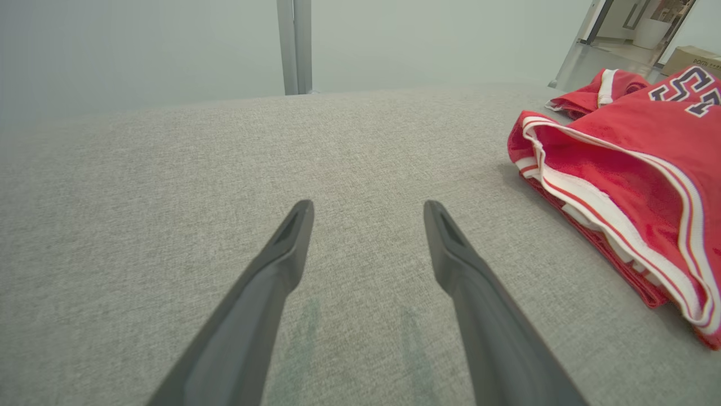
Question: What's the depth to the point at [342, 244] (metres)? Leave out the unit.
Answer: 0.158

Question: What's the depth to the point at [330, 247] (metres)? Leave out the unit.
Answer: 0.156

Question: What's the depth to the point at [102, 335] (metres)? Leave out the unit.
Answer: 0.110

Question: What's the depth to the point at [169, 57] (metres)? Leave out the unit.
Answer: 0.485

